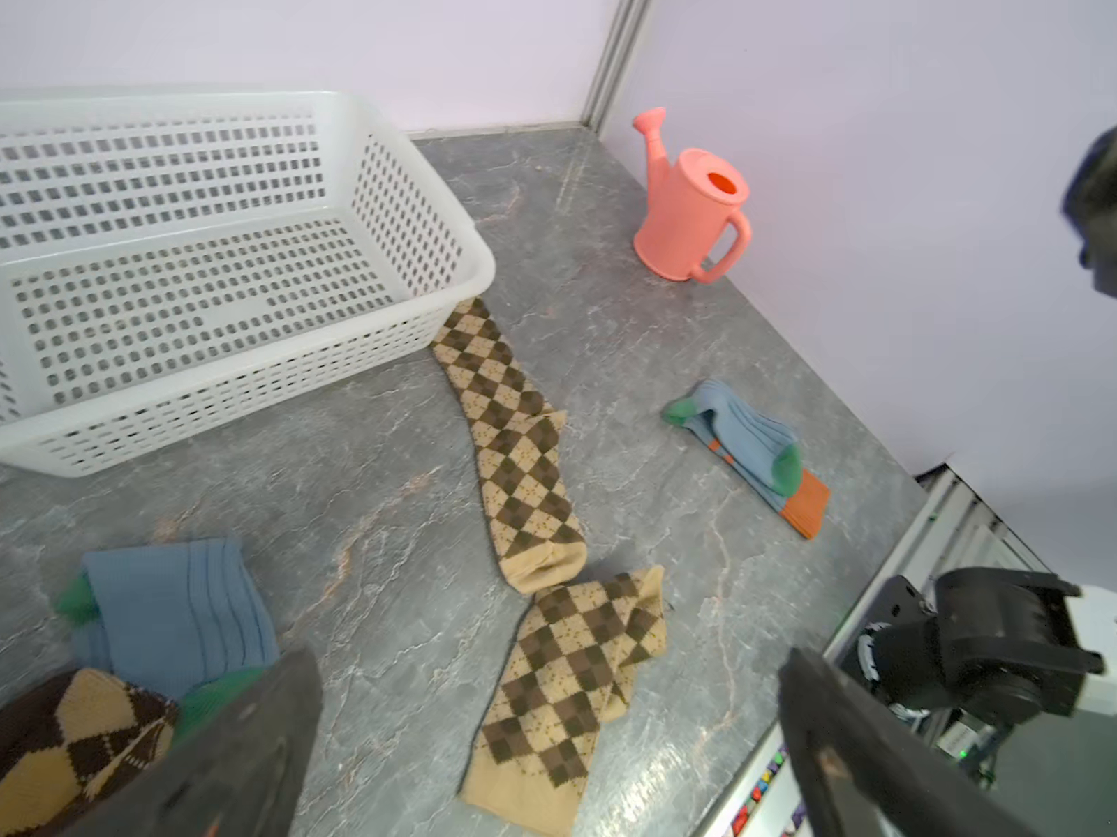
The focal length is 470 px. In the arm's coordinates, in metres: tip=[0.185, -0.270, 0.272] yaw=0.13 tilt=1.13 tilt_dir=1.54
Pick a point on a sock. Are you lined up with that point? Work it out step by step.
Sock: pixel (515, 423)
Going straight down, the gripper lands at: (407, 751)
Offset right in the image: about 0.056 m
Offset up in the image: about 0.229 m
Image right, in the arm's axes = (cos(yaw), sin(yaw)) = (cos(0.13), sin(0.13)) = (0.992, 0.130)
Image up, in the arm's axes = (-sin(yaw), cos(yaw)) = (-0.130, 0.992)
Move = offset right * image right + offset up * image up = 0.056 * (0.992, 0.130) + 0.229 * (-0.130, 0.992) = (0.026, 0.234) m
Target = tip + move = (0.185, -0.270) + (0.026, 0.234) = (0.211, -0.036) m
Distance to move = sqrt(0.026^2 + 0.234^2) = 0.235 m
Lined up (within 0.02 m)? 0.235 >= 0.02, so no
